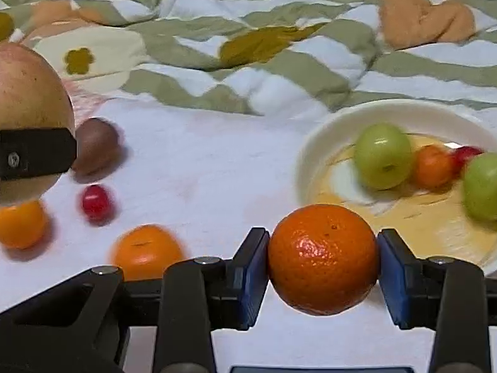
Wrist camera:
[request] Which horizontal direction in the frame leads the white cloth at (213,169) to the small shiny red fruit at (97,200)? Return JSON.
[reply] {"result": "left"}
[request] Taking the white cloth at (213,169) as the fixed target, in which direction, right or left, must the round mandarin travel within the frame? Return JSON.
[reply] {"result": "left"}
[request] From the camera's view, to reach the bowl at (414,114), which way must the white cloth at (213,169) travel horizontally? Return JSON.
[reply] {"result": "right"}
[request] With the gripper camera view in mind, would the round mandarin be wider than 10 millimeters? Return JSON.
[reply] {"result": true}
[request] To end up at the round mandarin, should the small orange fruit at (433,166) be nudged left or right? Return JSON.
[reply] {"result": "left"}
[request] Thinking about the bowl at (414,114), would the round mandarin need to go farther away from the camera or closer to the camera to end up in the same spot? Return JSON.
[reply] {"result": "farther"}
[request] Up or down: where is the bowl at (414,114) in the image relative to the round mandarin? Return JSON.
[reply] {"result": "up"}
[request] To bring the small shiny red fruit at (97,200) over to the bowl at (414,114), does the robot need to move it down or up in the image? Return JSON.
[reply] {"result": "up"}
